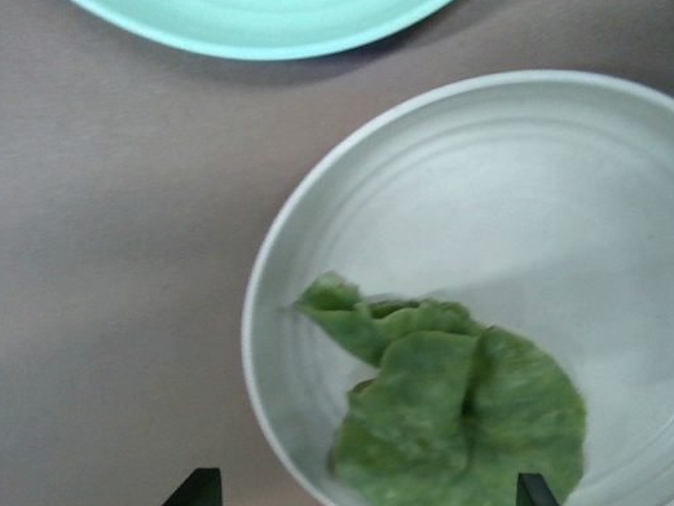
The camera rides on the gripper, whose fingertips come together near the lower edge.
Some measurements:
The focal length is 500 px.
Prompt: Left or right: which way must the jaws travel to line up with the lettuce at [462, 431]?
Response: right

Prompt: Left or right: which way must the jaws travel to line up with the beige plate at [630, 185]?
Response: right

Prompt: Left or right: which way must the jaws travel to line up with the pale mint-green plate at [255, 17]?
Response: left

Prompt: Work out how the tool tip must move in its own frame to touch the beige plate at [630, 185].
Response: right 90 millimeters, up 103 millimeters, forward 19 millimeters

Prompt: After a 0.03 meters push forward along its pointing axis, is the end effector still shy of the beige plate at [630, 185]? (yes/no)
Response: no

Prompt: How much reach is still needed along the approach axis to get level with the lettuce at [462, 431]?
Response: 39 millimeters

